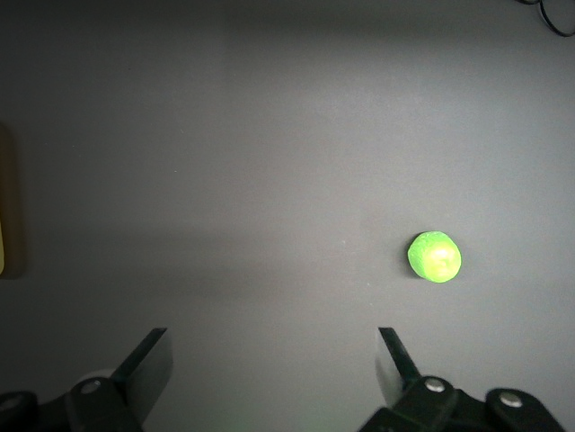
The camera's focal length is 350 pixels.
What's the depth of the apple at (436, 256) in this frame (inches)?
20.0 inches
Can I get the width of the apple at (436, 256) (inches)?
3.1 inches
